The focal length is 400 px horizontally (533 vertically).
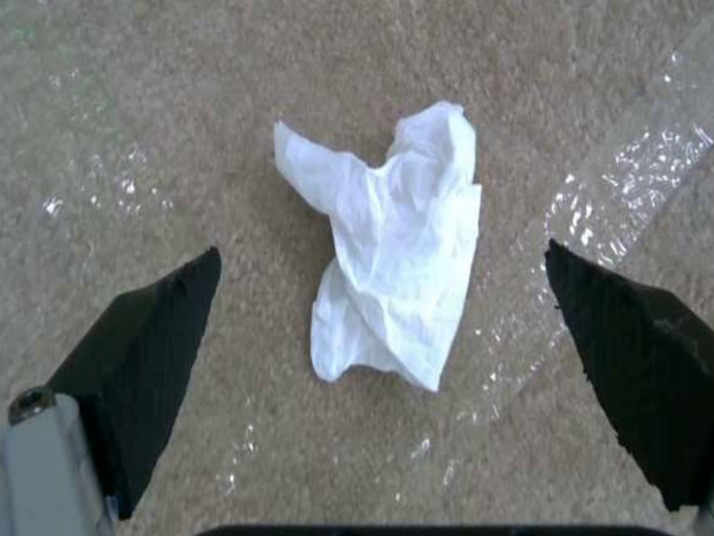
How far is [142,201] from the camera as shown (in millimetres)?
155

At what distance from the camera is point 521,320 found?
0.176 metres

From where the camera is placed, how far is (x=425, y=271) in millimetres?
154

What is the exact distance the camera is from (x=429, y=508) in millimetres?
164

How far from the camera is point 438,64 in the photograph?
17.8 cm

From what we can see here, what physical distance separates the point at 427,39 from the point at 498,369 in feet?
0.373

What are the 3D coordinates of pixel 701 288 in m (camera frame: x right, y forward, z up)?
(0.165, 0.191, -0.007)

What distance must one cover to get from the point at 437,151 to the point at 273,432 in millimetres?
103

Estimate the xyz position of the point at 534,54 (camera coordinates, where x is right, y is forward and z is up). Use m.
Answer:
(0.083, 0.186, 0.075)

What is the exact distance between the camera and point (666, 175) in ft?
0.631

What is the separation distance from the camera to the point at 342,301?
15.6 cm

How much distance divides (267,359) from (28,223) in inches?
3.84

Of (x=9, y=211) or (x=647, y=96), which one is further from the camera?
(x=647, y=96)

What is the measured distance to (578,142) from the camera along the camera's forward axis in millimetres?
186

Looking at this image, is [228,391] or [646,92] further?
[646,92]

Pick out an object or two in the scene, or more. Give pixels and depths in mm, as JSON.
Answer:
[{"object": "tissue", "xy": [394, 248], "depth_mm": 153}]

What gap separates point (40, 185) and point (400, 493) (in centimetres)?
16.7
